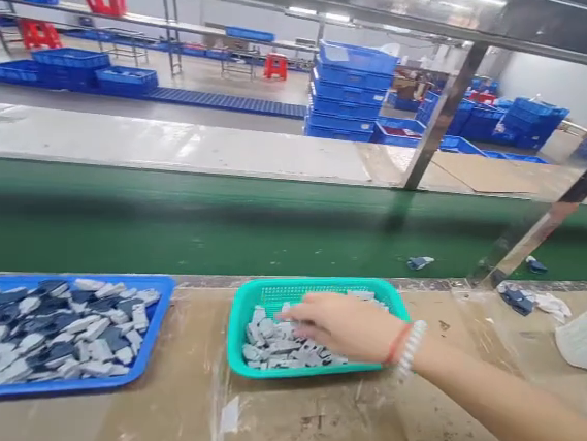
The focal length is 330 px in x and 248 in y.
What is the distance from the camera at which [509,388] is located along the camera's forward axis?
0.237 metres

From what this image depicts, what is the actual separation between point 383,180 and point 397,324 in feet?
2.281

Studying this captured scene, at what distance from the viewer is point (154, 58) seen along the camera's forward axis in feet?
17.581

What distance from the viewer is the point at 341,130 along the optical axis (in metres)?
2.050

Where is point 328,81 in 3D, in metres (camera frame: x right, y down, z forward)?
(0.202, -1.028, 1.832)

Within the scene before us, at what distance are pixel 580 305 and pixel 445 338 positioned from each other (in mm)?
300

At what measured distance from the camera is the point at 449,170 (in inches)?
42.22

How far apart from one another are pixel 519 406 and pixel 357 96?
200.2cm

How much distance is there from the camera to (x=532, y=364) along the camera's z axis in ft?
1.347

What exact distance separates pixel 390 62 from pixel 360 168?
119.7cm

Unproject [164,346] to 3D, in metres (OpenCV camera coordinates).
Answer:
(-0.149, 0.196, 0.417)

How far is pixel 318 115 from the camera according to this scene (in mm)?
2076

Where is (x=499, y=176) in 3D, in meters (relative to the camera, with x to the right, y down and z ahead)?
(0.666, -0.190, 0.981)

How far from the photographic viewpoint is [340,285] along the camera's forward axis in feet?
1.538

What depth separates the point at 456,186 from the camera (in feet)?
3.126

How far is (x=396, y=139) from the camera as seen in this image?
209.6 cm
